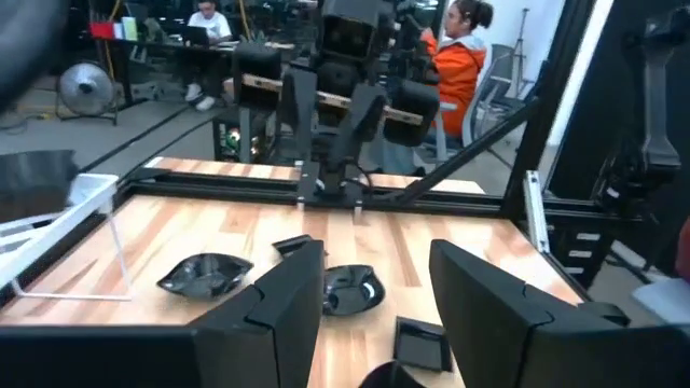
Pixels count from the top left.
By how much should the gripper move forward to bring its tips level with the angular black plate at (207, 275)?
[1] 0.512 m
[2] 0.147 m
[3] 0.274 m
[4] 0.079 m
3
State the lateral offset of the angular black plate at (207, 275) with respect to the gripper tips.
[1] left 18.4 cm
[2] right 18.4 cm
1
